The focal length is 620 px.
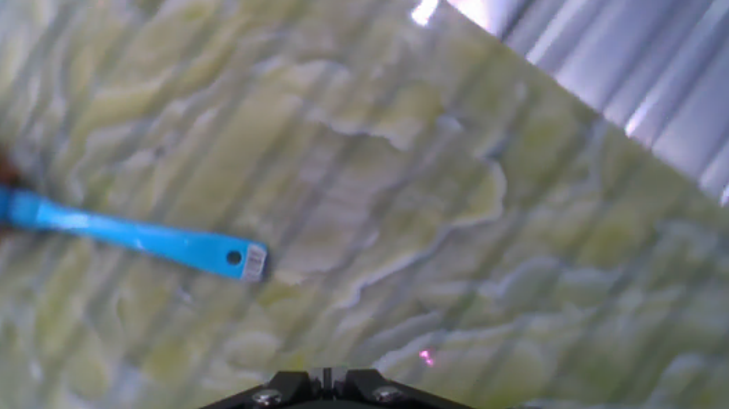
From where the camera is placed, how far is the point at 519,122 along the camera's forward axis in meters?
0.41

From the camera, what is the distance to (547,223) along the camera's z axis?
418mm

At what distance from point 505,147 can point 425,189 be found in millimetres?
60

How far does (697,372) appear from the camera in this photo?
1.398ft

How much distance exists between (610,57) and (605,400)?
227 mm

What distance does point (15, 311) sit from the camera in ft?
1.33

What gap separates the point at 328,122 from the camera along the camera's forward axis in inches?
16.12

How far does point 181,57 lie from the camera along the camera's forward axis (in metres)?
0.40

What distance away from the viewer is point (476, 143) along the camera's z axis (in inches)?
16.31

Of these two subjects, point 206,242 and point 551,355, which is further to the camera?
point 551,355

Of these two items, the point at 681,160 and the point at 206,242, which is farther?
the point at 681,160

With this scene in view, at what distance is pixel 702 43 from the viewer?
0.42 metres

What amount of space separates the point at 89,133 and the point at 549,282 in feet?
1.04

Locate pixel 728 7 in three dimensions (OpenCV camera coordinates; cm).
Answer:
(23.8, -12.9, 42.2)

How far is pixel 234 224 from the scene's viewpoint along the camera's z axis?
0.41 metres

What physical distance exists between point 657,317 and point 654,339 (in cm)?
1.5

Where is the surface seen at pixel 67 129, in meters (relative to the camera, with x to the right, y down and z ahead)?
(-0.193, -0.049, 0.401)

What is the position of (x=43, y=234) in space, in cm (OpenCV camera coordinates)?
(-21.0, 1.9, 40.3)

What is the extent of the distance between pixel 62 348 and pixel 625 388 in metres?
0.37

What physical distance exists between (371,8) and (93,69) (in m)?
0.18
